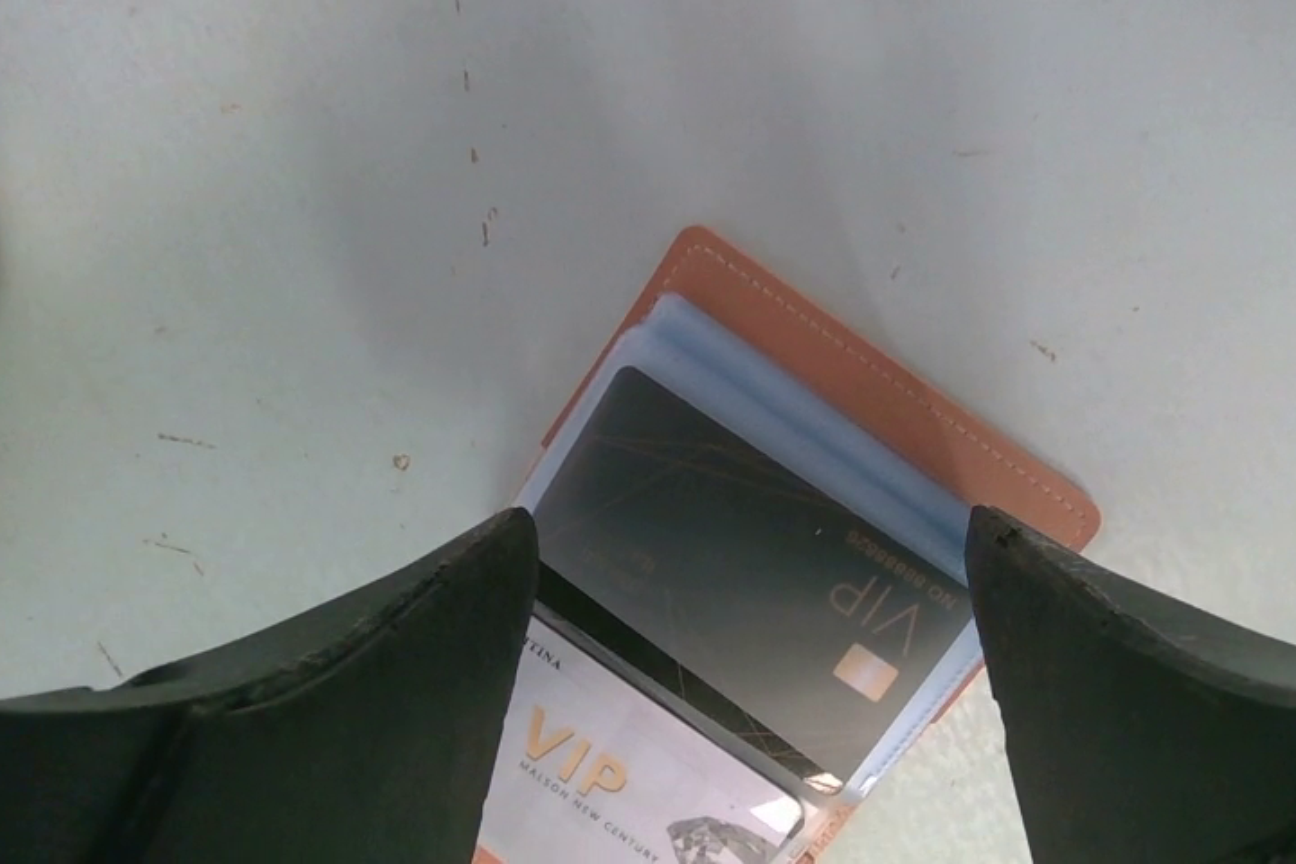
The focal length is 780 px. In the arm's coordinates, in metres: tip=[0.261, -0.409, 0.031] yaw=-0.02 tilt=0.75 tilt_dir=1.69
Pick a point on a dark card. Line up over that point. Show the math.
Dark card: pixel (803, 616)
Going straight down, the gripper lands at: (753, 519)
Error right in the picture ≈ 0.010 m
Error up in the picture ≈ -0.019 m
Picture right, in the arm's axes = (cos(yaw), sin(yaw)) = (cos(-0.02), sin(-0.02)) = (1.000, -0.020)
Picture up, in the arm's axes = (-sin(yaw), cos(yaw)) = (0.020, 1.000)
Move = error right × picture right + error up × picture up = 0.010 × (1.000, -0.020) + (-0.019) × (0.020, 1.000) = (0.010, -0.019) m
Target = tip + move = (0.261, -0.409) + (0.010, -0.019) = (0.271, -0.428) m
Distance to move = √(0.010² + (-0.019)²) = 0.021 m
Already lined up (within 0.02 m)? 0.021 ≥ 0.02, so no
